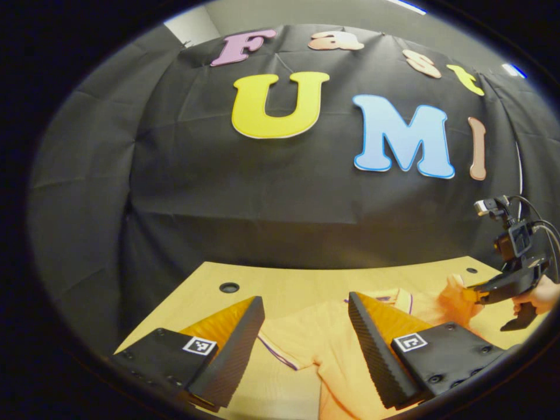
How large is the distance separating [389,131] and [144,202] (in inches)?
40.55

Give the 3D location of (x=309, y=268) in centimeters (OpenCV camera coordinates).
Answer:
(9.8, 22.8, 61.1)

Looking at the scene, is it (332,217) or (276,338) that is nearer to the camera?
(276,338)

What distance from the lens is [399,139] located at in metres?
0.498

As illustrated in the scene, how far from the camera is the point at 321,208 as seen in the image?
57.6cm

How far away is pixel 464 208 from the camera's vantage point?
473 mm

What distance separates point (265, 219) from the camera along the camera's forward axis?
610 millimetres

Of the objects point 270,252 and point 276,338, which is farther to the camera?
point 270,252

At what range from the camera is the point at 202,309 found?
0.348 m

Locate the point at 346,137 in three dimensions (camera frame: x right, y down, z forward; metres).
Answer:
(0.208, -0.270, 0.534)

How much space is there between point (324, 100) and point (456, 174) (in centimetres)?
59.3

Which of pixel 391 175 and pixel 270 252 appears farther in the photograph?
pixel 270 252

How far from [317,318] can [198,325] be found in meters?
0.332

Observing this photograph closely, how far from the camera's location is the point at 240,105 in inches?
22.82

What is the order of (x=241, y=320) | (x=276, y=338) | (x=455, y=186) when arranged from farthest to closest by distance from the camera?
(x=455, y=186), (x=276, y=338), (x=241, y=320)

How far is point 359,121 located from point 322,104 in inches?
5.51

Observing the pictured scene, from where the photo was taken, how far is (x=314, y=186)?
572 mm

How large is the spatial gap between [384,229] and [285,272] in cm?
36.2

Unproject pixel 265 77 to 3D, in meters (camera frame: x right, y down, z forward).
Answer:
(-0.081, -0.579, 0.551)

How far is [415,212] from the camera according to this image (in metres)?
0.515

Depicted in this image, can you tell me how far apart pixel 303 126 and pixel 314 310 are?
1.975 feet

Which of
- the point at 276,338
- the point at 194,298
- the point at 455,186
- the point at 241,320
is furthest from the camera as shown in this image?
the point at 455,186

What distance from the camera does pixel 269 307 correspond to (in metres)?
0.380
